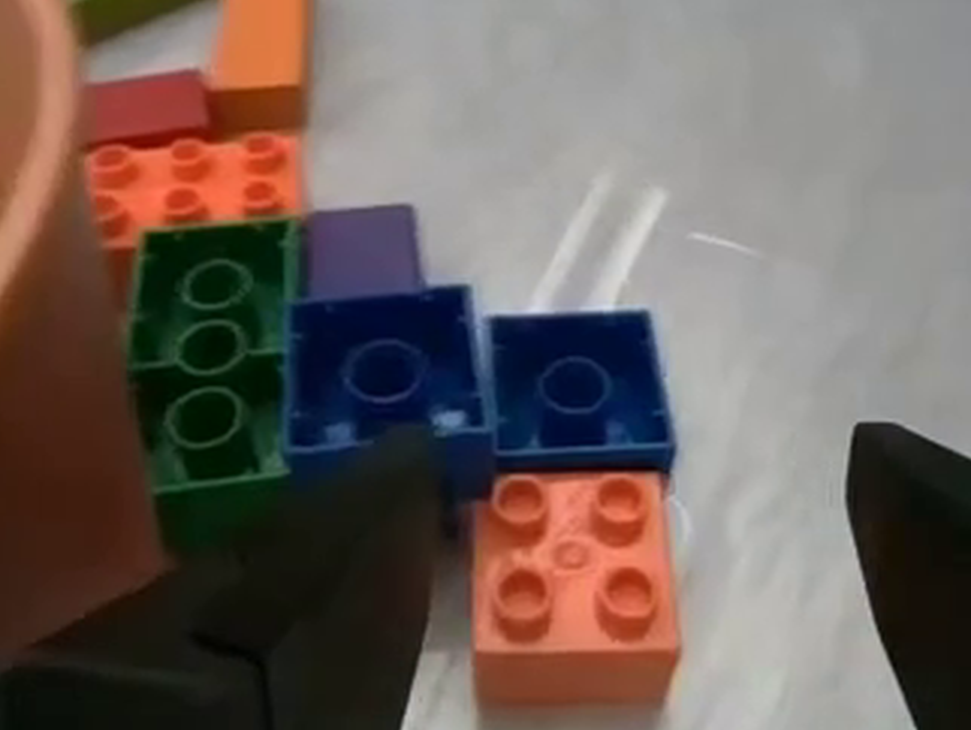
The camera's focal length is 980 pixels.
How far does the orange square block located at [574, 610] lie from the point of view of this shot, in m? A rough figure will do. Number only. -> 0.15
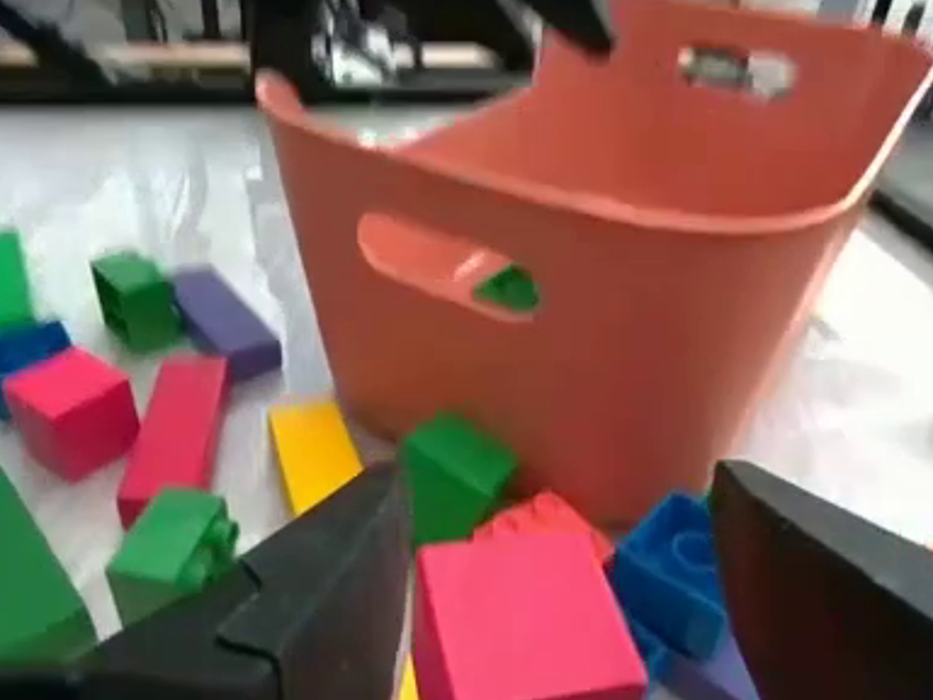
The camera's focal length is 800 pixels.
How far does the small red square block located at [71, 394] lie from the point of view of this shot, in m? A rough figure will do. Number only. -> 0.26
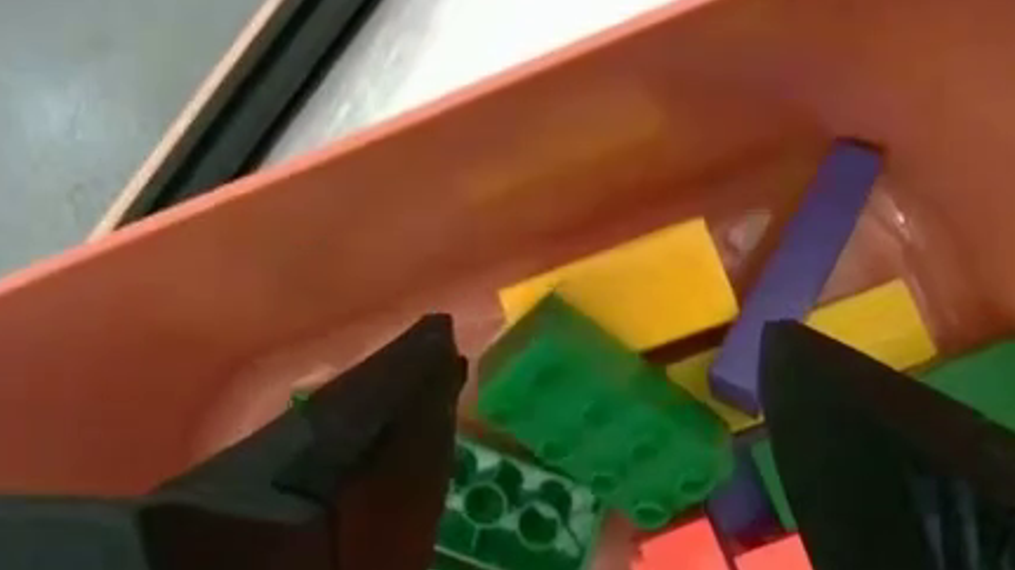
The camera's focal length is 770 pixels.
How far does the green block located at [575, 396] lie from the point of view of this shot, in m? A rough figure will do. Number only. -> 0.18
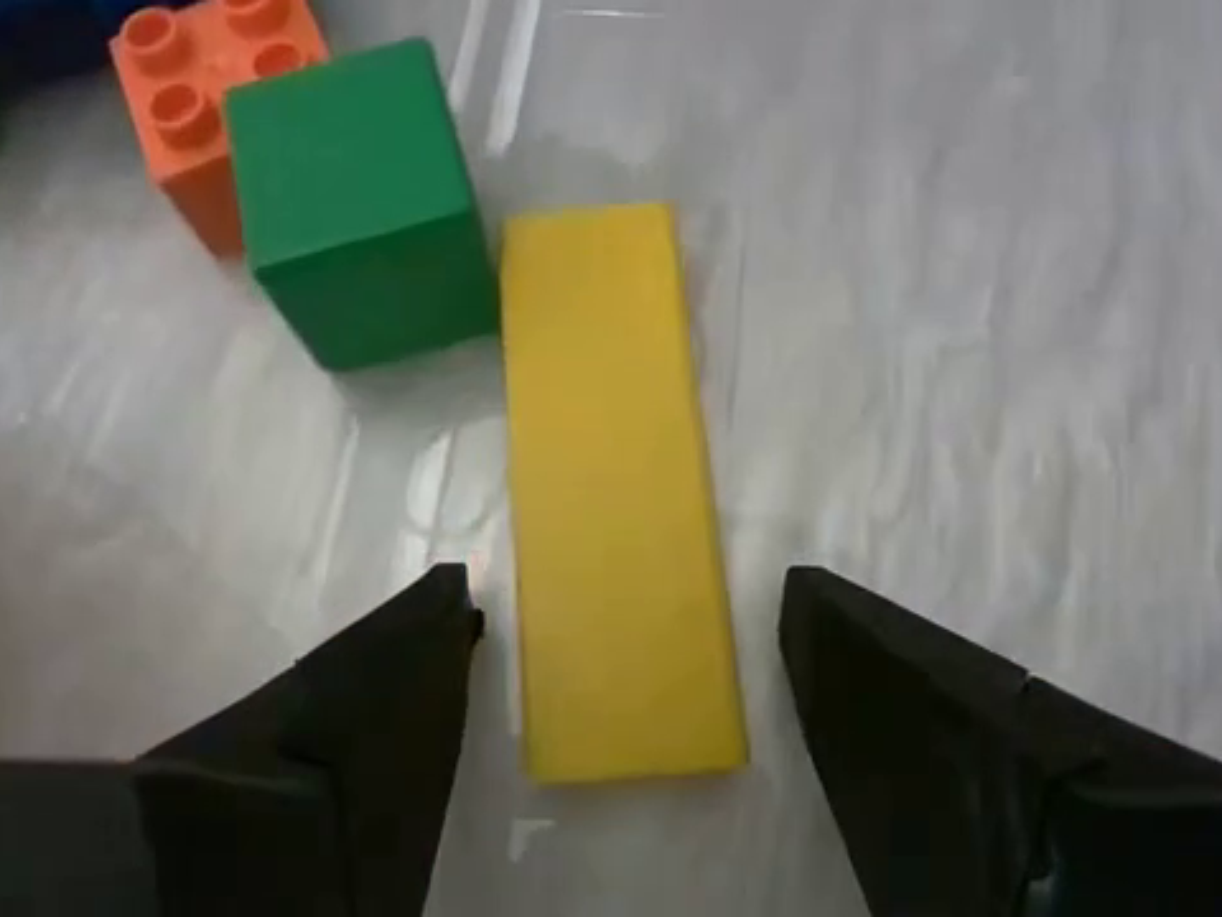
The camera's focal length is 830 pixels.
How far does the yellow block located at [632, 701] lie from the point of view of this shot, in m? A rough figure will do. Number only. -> 0.10
